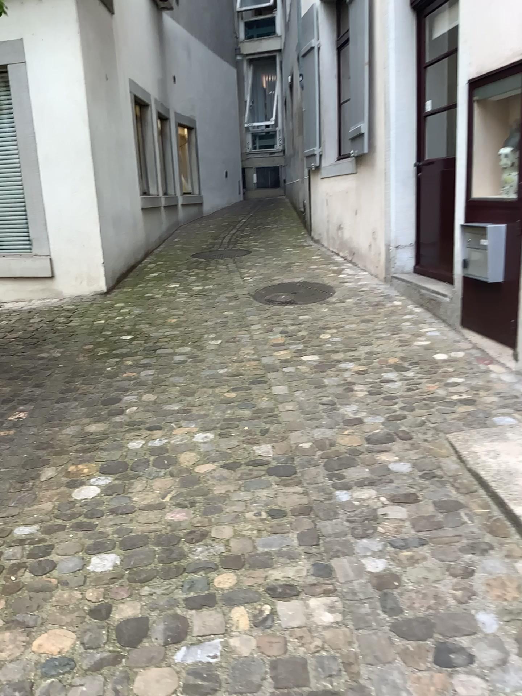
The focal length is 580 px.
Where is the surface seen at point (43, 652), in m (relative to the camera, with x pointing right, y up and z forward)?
(-0.62, -0.89, 1.66)

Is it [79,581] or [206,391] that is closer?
[79,581]

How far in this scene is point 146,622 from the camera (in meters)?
1.74

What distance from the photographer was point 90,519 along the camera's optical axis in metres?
2.21

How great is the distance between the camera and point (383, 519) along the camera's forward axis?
2.14 meters

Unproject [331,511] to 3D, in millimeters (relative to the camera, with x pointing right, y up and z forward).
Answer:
(273, -649, 2201)

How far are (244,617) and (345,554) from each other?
16.6 inches

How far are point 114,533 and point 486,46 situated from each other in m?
3.08

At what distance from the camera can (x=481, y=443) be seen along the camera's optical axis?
250 cm

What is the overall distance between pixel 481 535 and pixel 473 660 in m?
0.52

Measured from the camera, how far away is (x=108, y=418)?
3008 mm

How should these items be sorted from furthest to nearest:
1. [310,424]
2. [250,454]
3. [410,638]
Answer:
1. [310,424]
2. [250,454]
3. [410,638]

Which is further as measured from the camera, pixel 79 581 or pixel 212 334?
pixel 212 334

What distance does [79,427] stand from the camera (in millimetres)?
2939

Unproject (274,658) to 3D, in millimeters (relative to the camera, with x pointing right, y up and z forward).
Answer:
(41, -888, 1620)

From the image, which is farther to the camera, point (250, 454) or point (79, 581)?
point (250, 454)

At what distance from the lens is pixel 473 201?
336 centimetres

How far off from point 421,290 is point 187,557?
3.27m

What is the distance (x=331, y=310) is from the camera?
177 inches

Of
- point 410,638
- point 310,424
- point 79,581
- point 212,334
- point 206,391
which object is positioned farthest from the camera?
point 212,334

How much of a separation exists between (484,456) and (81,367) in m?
2.48

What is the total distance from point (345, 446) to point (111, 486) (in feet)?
3.40

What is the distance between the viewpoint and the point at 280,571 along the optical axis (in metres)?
1.93
